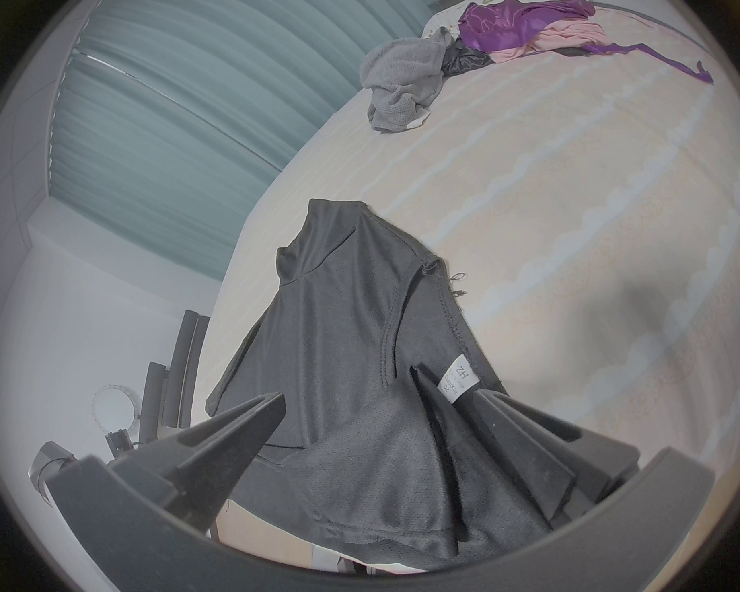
Query: depth from camera for the point at (448, 335)
In mm, please. Answer in JSON.
Result: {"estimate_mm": 131}
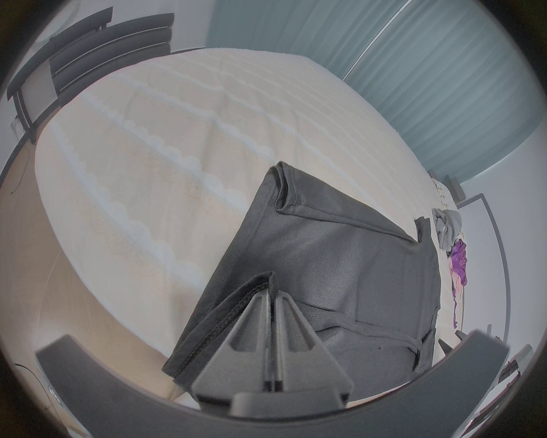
Query: depth from camera for the point at (347, 180)
In mm, please. Answer in JSON.
Result: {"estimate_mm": 222}
